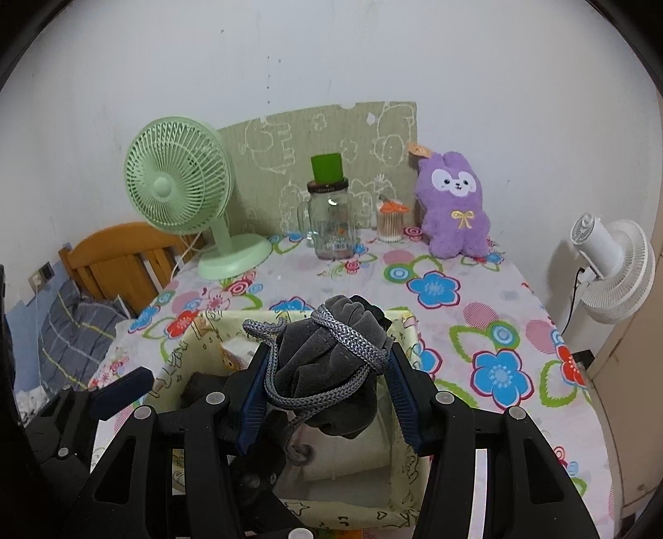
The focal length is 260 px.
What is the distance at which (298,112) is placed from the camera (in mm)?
442

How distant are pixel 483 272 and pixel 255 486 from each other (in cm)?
43.5

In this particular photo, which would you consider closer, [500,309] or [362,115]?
[500,309]

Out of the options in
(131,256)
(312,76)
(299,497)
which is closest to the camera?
(299,497)

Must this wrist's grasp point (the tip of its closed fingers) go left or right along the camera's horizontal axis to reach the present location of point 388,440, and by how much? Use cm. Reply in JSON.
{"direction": "right", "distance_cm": 4.4}

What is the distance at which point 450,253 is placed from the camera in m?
0.414

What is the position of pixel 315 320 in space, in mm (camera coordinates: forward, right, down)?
(105, -6, 15)

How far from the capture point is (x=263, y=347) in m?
0.108

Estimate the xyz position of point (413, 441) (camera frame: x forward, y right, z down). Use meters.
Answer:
(0.067, 0.027, 0.050)

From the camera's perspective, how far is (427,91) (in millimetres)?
380

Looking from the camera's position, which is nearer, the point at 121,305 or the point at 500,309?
the point at 500,309

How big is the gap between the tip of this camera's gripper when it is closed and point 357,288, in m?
0.267

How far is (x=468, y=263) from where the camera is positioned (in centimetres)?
40.5

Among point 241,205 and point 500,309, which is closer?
point 500,309

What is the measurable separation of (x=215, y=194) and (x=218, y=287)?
0.174m

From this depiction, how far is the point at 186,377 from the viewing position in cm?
18.5

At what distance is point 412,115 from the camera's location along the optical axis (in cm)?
41.7

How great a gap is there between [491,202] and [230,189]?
0.555 m

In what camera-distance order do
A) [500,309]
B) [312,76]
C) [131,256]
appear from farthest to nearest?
[131,256] > [312,76] > [500,309]

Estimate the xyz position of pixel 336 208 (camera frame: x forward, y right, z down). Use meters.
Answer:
(0.413, 0.012, -0.126)

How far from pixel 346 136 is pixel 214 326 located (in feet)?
1.456

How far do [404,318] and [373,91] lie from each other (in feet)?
1.516

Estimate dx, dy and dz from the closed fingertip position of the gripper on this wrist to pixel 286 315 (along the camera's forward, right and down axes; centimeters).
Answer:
(8.1, -3.7, -1.0)

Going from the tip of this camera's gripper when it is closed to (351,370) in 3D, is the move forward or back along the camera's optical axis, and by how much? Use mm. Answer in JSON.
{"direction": "back", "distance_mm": 37}

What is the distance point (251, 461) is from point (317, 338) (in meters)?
0.056

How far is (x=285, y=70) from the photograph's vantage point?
1.259 feet

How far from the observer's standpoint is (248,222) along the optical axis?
601 millimetres
